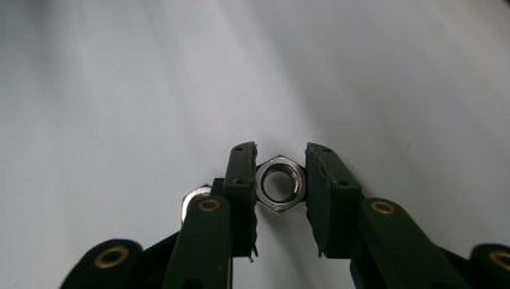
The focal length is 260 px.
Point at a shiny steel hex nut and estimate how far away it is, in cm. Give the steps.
Pixel: (280, 164)
Edge pixels: (268, 160), (291, 207)
Size in the image = sqrt((291 - 268)^2 + (207 - 160)^2) = 52 px
Actual size: about 1.9 cm
Distance = focal length * actual size / size in the image = 260 * 1.9 / 52 = 9.5 cm
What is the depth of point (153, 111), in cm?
14.0
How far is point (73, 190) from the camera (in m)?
0.13
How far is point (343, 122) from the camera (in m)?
0.13
